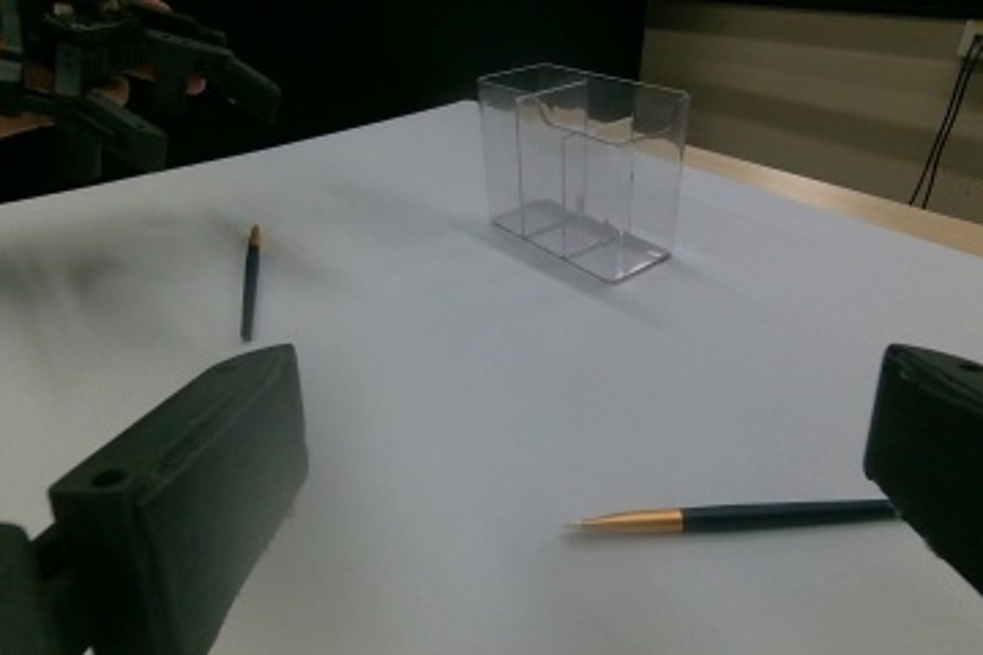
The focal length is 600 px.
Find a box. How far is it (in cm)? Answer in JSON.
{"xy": [607, 143], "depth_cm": 30.8}
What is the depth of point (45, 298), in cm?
37.0
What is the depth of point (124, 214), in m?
0.479
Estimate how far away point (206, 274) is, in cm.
38.8
